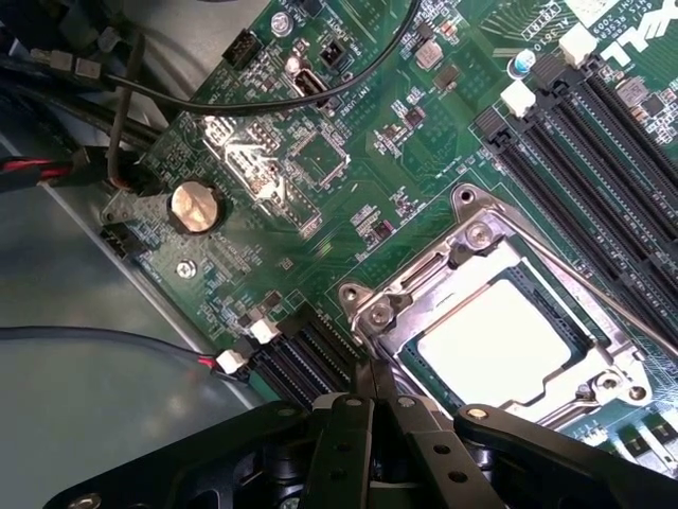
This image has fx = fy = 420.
From the camera, how far is the green motherboard at 351,159?
Answer: 6.0 inches.
What distance is the surface at 348,378 from the camera at?
Answer: 6.7 inches.
What depth does the camera see the round coin battery at 198,207 at?
Answer: 6.4 inches.
Quick one: depth of the cpu at 498,340?
Answer: 5.8 inches.
what is distance of the surface at 528,316 to the camera
Answer: 5.7 inches.
Please verify whether the lens is less than 2 inches from the surface at 307,135. (Y/N)
Answer: N.
What distance is the surface at 423,421 from the camera at?
Answer: 4.0 inches.
